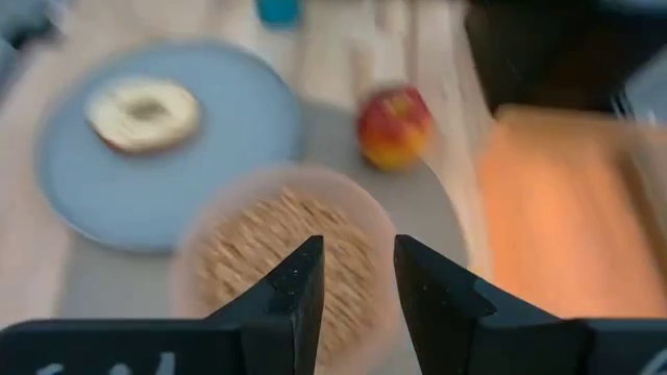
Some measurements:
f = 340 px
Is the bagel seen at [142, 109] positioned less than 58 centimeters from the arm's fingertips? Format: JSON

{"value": true}

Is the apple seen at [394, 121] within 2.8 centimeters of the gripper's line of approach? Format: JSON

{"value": false}

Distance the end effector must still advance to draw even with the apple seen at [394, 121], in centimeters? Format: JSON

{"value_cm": 21.0}

